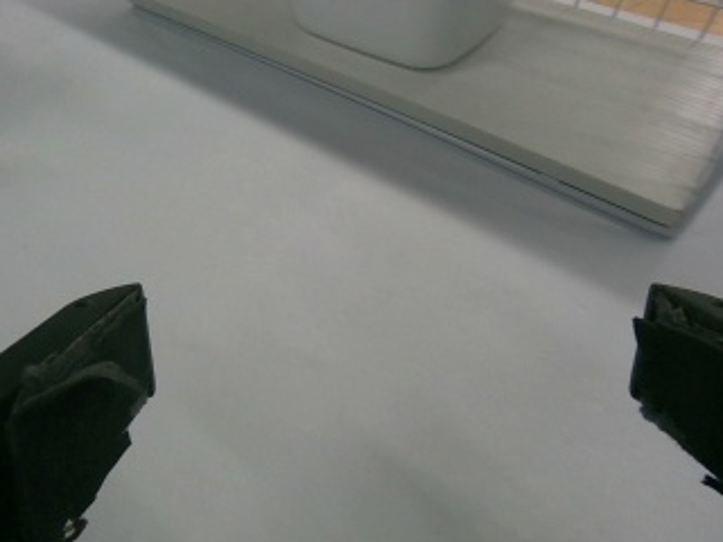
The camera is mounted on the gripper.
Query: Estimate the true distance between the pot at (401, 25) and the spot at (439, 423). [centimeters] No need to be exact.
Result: Just about 20 centimeters.
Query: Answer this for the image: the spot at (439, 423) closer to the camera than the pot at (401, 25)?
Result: yes
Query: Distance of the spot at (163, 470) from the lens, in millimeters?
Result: I'd estimate 161 millimeters.
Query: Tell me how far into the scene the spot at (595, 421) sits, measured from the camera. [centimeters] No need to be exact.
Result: It's about 17 centimeters away.
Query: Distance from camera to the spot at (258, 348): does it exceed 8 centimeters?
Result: yes
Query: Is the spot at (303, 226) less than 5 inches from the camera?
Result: no
